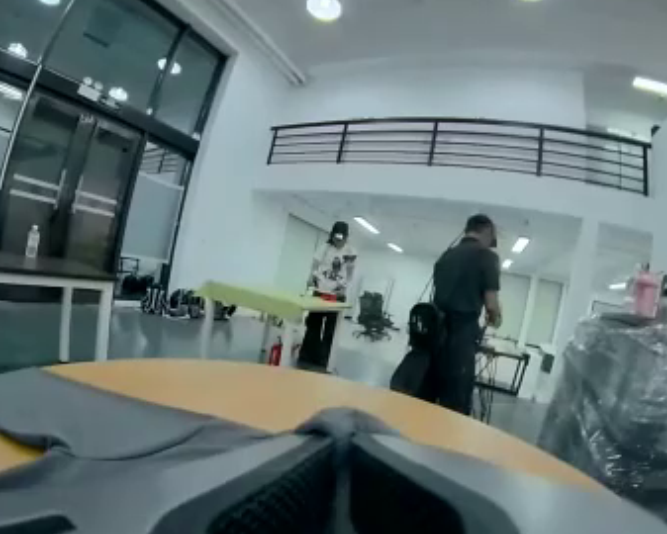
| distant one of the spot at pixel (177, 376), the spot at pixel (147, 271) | the spot at pixel (147, 271) |
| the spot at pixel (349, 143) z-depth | 4.83 m |
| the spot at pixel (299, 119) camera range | 5.42 m |
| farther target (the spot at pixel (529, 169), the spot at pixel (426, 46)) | the spot at pixel (426, 46) |
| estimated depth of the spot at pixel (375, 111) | 4.71 m |
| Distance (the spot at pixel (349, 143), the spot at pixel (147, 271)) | 3.89 m |
